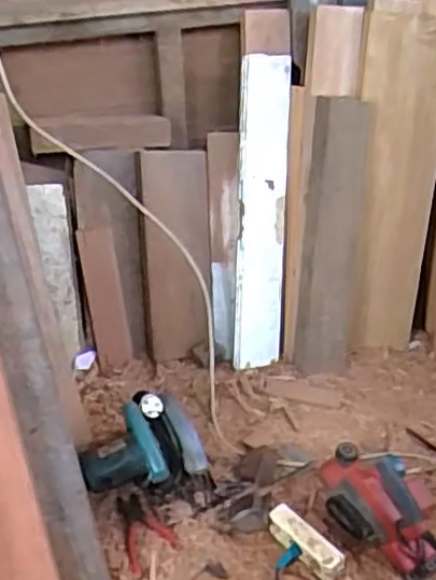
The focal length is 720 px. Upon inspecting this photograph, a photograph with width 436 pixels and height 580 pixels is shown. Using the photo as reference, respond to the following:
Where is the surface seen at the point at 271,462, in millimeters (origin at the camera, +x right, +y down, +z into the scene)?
(103, 328, 1362)

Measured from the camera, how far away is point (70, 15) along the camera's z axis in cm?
138.3

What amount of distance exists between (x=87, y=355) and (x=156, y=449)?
43.8 cm

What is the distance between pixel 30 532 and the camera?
108.1cm

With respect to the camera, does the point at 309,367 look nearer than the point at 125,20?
No

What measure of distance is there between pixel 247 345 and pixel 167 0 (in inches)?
29.93

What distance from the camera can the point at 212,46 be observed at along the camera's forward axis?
1.605 meters

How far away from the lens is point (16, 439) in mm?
1063

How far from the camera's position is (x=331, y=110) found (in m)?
1.480

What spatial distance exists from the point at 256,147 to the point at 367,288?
42.3 cm

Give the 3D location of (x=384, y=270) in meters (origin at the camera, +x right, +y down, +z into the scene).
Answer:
(0.390, -0.045, 1.675)

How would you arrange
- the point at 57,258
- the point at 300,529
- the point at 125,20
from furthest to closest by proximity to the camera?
the point at 57,258
the point at 125,20
the point at 300,529

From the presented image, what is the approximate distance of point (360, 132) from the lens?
147.6 cm

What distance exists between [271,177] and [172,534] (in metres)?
0.787

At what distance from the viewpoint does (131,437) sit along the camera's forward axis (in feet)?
4.365

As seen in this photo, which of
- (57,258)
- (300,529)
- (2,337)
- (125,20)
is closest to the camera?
(2,337)

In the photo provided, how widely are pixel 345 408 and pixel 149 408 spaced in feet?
1.578

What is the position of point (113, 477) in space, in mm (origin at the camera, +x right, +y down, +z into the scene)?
(-188, 338, 1299)

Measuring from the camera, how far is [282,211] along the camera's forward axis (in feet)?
5.338

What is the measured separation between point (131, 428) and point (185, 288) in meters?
0.410

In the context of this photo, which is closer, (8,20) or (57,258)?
(8,20)

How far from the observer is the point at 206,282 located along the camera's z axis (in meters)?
1.711

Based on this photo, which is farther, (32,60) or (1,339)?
(32,60)
